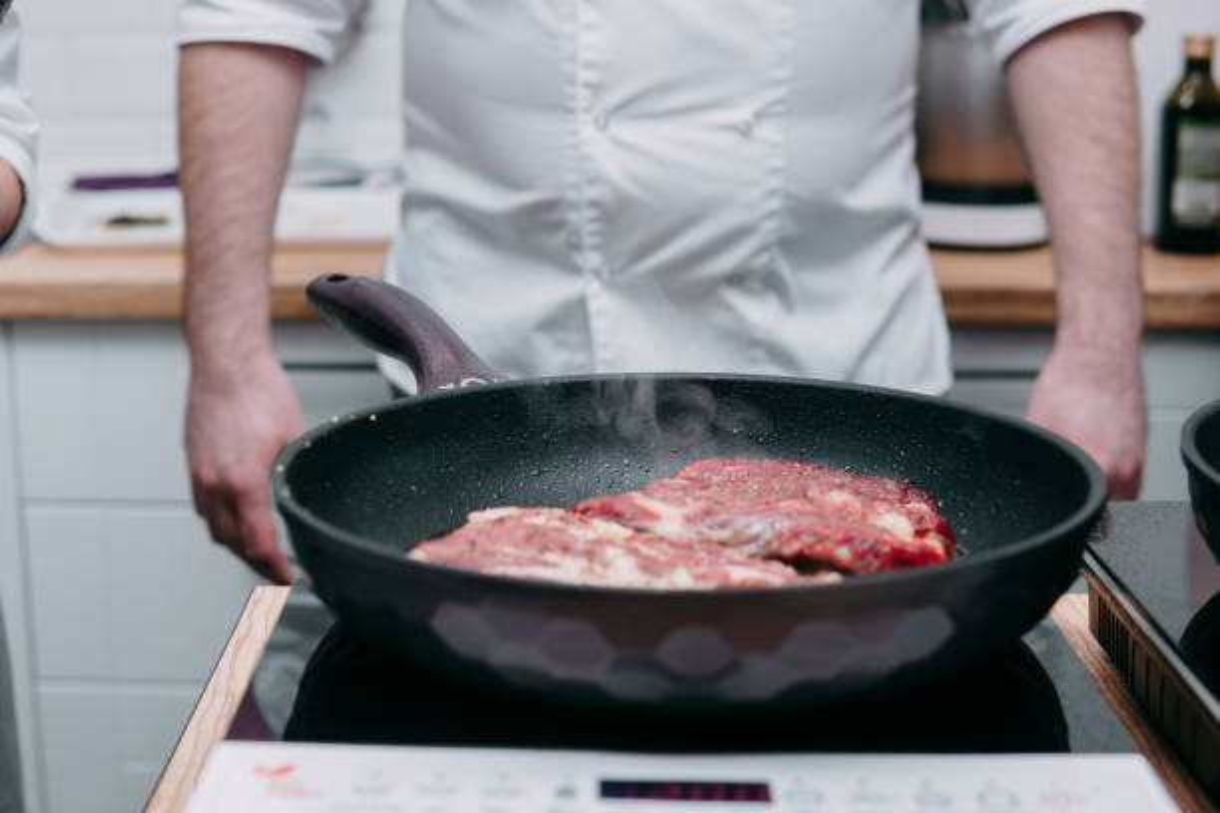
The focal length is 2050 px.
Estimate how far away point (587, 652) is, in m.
0.587
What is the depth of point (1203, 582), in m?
0.690
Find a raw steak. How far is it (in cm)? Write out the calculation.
Pixel: (593, 552)
Endpoints: (413, 548), (824, 576)
Apparent span = √((824 - 413)² + (576 - 548)²) = 412 px
Physical span ≈ 13.3 cm
Distance from the camera = focal length · physical span / apparent span = 2050 · 13.3 / 412 = 66.2 cm
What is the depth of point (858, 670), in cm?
59.6
